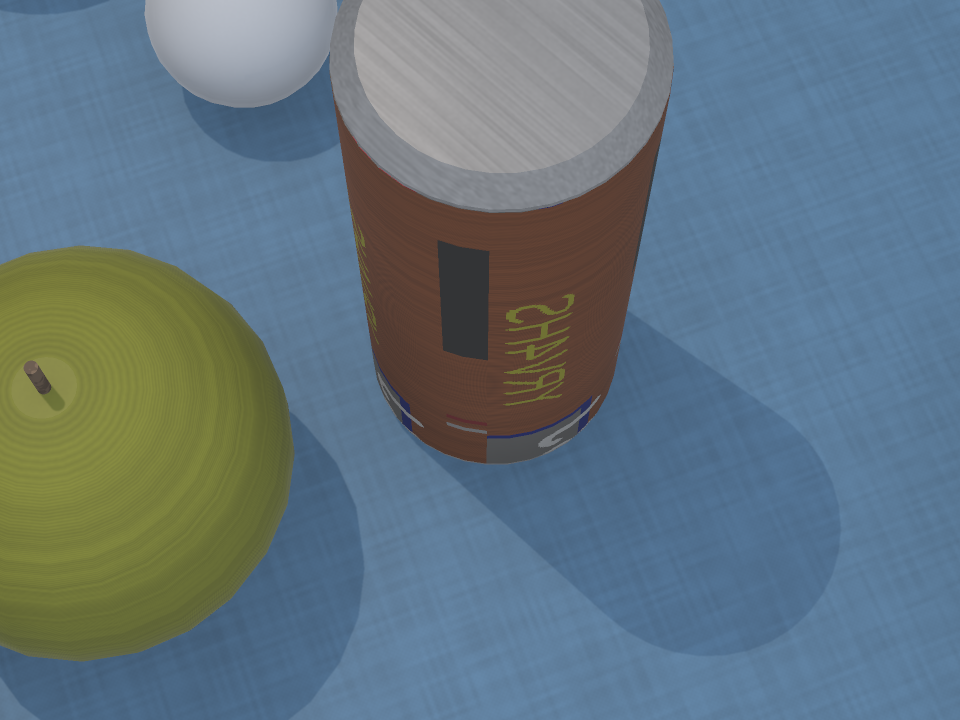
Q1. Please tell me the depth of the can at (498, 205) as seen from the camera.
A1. about 27.0 centimeters

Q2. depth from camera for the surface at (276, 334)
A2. about 40.3 centimeters

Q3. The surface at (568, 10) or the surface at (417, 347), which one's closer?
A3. the surface at (568, 10)

